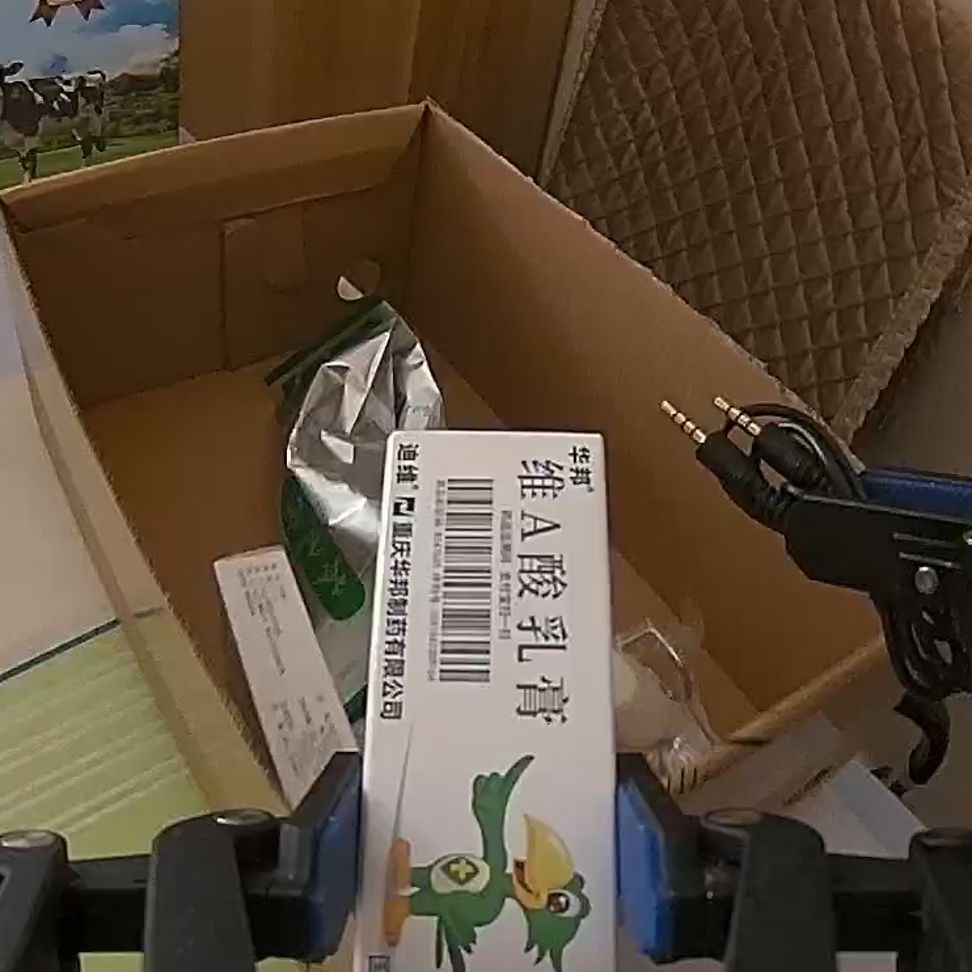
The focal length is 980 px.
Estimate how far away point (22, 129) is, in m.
0.50
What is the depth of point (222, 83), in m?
0.71
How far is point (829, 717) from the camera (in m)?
0.26
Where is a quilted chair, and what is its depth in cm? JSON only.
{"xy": [787, 151], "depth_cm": 71.9}
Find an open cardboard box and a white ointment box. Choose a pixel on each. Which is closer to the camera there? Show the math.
Open cardboard box: at (512, 229), depth ≈ 41.0 cm
White ointment box: at (499, 675), depth ≈ 14.7 cm
Depths: 14.7 < 41.0
Answer: white ointment box
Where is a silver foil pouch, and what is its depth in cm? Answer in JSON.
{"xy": [362, 439], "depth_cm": 39.9}
